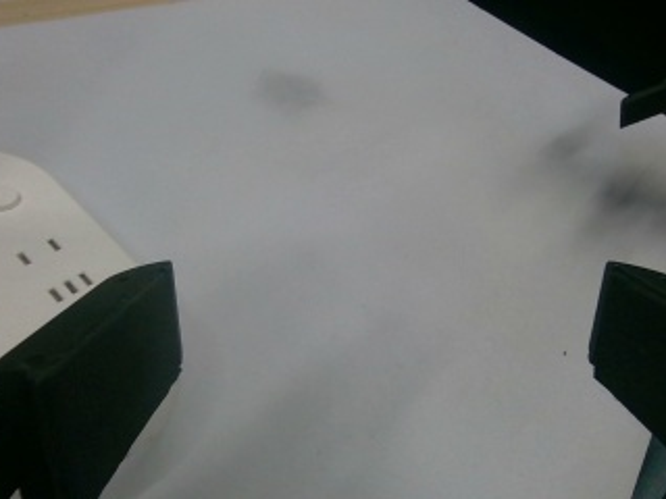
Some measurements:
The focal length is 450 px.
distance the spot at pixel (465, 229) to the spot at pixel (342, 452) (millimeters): 178
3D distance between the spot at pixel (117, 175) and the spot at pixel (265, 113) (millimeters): 123
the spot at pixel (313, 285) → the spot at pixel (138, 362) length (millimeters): 180
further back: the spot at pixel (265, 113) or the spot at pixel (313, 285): spot at pixel (265, 113)
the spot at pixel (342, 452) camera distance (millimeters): 202
